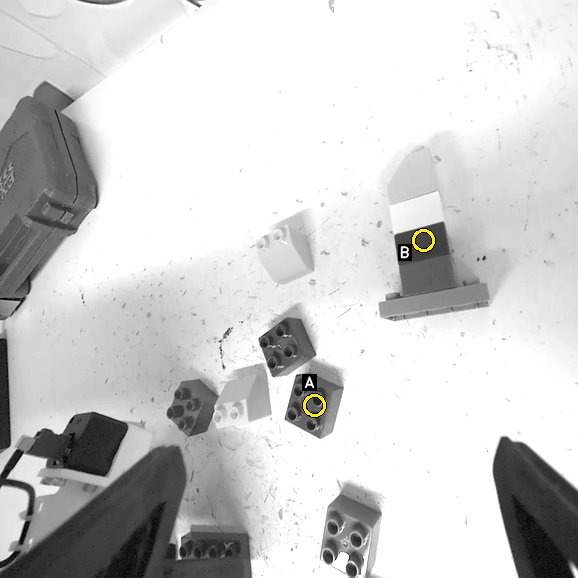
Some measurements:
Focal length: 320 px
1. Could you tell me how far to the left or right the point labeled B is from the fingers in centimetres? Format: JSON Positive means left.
{"left_cm": -5}
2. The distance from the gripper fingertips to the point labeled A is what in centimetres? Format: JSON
{"value_cm": 13}
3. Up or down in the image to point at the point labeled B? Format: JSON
{"value": "up"}
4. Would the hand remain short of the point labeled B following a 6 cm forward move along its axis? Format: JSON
{"value": true}
